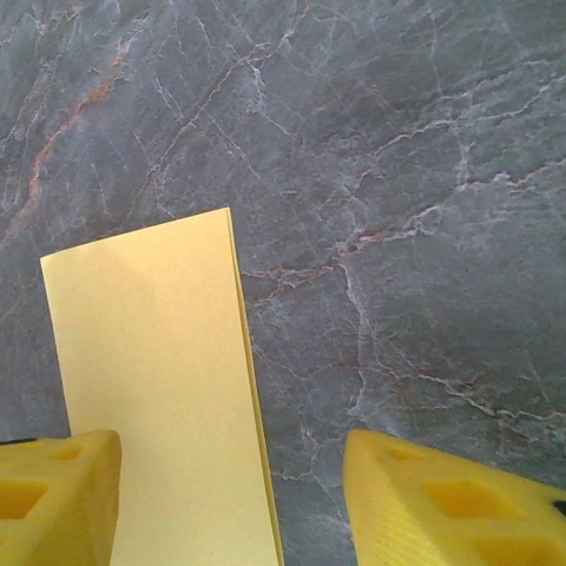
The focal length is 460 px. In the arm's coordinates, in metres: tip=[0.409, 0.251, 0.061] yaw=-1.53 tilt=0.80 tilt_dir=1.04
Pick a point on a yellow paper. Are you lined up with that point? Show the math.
Yellow paper: pixel (147, 311)
Going straight down, the gripper lands at: (331, 403)
Offset right in the image ≈ -0.073 m
Offset up in the image ≈ 0.019 m
Image right, in the arm's axes = (cos(yaw), sin(yaw)) = (cos(-1.53), sin(-1.53)) = (0.041, -0.999)
Image up, in the arm's axes = (-sin(yaw), cos(yaw)) = (0.999, 0.041)
Move = offset right × image right + offset up × image up = -0.073 × (0.041, -0.999) + 0.019 × (0.999, 0.041) = (0.016, 0.074) m
Target = tip + move = (0.409, 0.251) + (0.016, 0.074) = (0.425, 0.325) m
Distance to move = √(0.016² + 0.074²) = 0.076 m
Lined up (within 0.02 m)? 0.076 ≥ 0.02, so no
